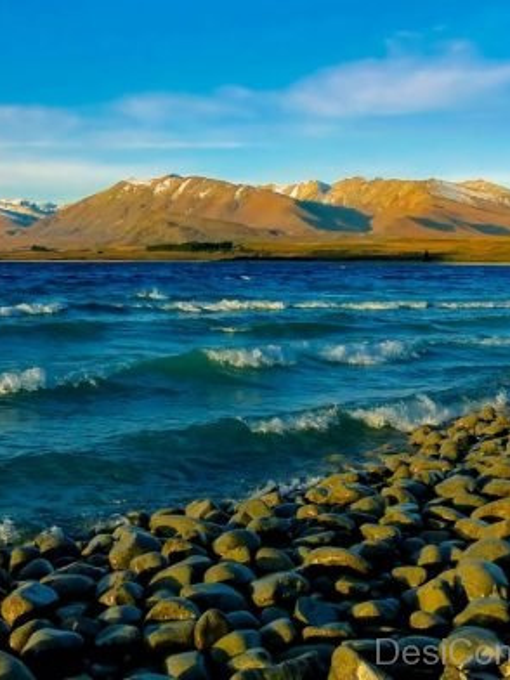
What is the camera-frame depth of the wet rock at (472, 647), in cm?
505.9
